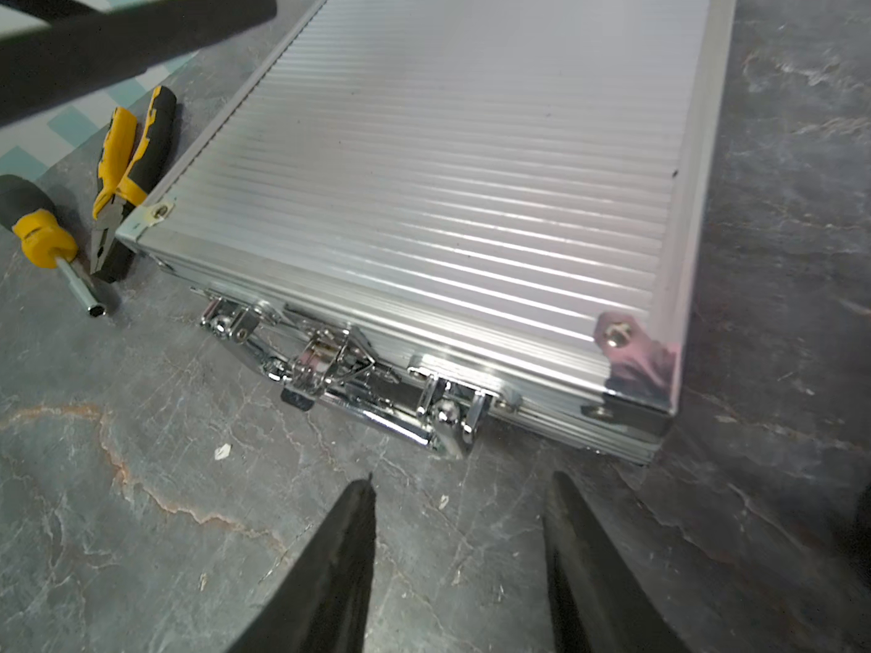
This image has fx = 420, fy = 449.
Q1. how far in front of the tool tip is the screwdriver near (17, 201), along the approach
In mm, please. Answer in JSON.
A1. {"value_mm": 220}

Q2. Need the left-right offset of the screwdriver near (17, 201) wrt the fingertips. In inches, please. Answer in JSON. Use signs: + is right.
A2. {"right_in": -12.3}

